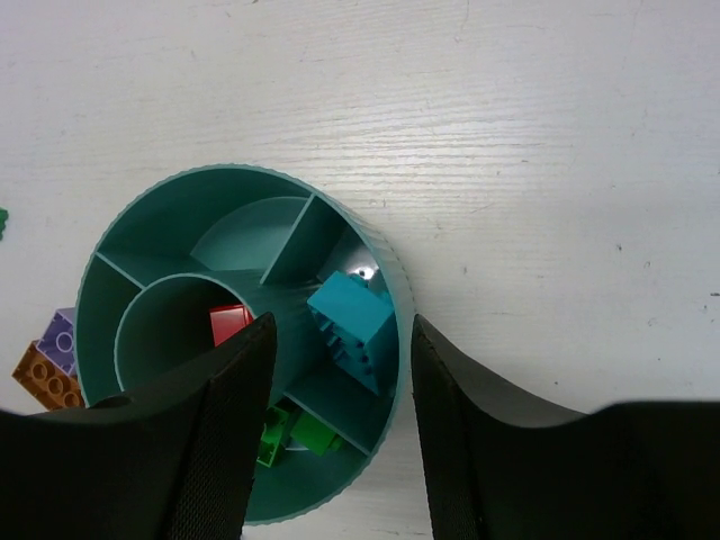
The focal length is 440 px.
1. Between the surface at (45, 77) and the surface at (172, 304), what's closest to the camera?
the surface at (172, 304)
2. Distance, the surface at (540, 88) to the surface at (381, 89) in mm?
approx. 89 millimeters
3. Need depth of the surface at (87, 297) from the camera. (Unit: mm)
approx. 196 millimeters
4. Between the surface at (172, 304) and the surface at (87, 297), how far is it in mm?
approx. 50 millimeters
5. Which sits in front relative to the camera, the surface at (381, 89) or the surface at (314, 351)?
the surface at (314, 351)
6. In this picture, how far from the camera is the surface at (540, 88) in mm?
approx. 241 millimeters
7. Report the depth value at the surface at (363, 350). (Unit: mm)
approx. 194 millimeters
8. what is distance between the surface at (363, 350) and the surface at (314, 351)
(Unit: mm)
approx. 22 millimeters
